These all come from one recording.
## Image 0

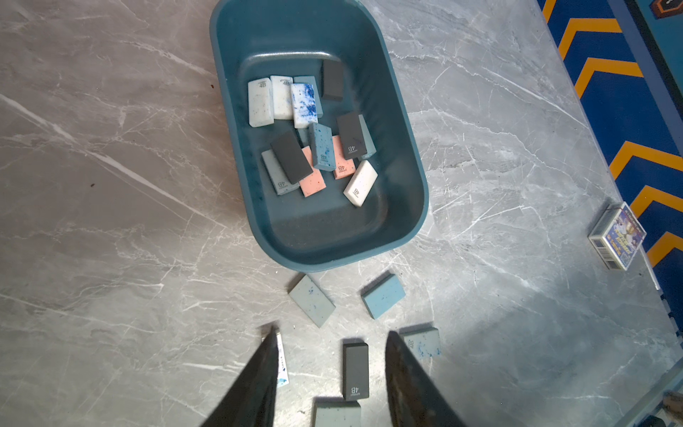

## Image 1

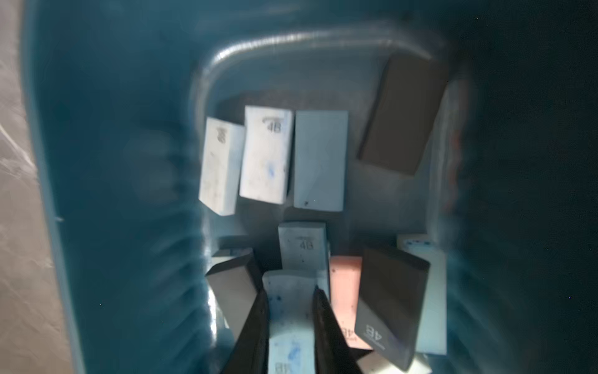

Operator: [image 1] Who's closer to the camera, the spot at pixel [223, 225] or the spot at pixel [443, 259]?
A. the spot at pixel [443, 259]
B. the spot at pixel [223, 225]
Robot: A.
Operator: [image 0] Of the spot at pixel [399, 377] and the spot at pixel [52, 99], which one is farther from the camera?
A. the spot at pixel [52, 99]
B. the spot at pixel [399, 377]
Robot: A.
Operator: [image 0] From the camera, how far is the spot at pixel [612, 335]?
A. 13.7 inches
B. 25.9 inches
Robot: A.
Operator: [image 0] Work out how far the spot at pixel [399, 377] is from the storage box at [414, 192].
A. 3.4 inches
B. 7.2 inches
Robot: B.
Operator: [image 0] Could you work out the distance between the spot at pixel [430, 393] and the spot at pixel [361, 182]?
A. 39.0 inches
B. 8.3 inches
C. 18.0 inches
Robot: B.
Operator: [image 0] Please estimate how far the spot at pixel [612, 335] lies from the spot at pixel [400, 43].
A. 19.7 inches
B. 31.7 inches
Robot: A.
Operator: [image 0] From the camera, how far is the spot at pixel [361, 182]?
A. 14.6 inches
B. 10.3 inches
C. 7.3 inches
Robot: B.
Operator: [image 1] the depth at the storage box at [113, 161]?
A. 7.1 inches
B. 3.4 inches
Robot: B.
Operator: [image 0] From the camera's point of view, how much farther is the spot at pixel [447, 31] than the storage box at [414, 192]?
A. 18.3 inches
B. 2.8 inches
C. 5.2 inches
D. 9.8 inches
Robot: C.
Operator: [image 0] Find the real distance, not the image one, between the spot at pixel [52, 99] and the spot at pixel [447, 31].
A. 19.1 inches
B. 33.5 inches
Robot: A.
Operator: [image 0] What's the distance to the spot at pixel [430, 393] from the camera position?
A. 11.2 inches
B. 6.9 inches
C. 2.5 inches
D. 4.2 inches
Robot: C.
